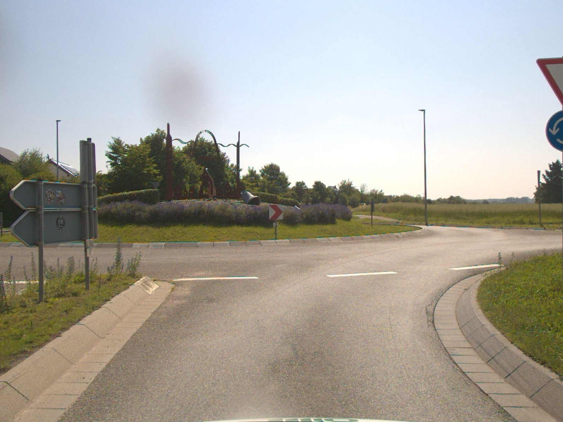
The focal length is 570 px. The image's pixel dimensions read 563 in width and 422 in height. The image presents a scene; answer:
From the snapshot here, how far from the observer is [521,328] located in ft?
19.3

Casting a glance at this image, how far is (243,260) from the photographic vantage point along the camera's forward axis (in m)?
13.8

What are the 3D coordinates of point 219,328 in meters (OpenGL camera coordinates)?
(-0.75, -1.36, -6.85)

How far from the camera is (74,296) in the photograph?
800cm

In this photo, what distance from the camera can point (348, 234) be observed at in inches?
900

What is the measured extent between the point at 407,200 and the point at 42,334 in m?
55.1

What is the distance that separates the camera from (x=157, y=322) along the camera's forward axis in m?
7.15

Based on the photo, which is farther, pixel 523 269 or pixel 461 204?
pixel 461 204

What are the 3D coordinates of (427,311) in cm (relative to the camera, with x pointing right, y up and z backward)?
(212, -139, -828)

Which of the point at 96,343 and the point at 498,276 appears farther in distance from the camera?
the point at 498,276

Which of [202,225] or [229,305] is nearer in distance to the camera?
[229,305]

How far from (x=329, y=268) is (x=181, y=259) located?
13.1 feet

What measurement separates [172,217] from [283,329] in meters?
15.9

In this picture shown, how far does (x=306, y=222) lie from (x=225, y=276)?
12.8 meters

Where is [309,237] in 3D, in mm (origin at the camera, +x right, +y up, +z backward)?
(1072, -937, -21410)

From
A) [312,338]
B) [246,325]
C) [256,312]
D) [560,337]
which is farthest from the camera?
[256,312]

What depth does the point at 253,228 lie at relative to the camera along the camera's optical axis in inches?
849

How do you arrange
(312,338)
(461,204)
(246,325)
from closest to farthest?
(312,338)
(246,325)
(461,204)

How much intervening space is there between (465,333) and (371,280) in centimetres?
396

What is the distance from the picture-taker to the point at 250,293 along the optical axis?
938 centimetres

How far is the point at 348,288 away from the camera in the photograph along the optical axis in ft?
32.8

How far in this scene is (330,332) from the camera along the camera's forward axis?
6.68 meters

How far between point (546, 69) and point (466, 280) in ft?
13.4
